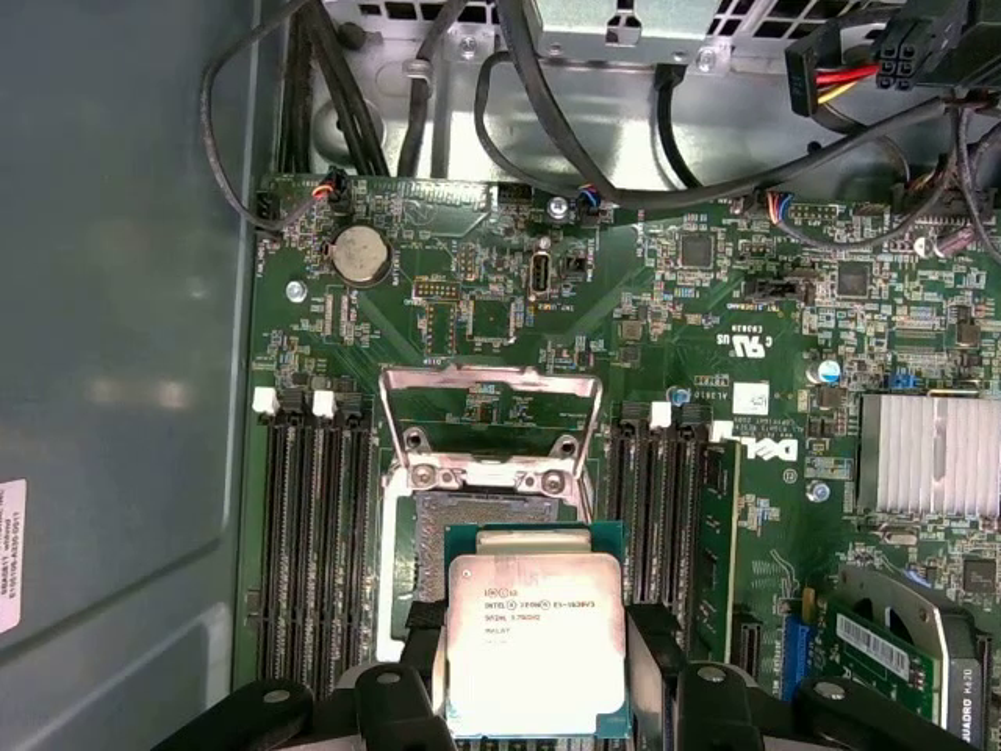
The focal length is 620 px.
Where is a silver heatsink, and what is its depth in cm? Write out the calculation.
Pixel: (923, 454)
Edges: (928, 514), (932, 398)
Size in the image = sqrt((932 - 928)**2 + (514 - 398)**2) = 116 px
Real size ~ 4.1 cm
Depth = focal length * real size / size in the image = 620 * 4.1 / 116 = 21.9 cm
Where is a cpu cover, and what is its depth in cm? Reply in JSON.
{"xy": [488, 379], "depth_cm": 21.9}
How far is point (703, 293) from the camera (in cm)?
22.7
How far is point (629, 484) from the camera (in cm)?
22.3
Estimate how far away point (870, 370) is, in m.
0.23
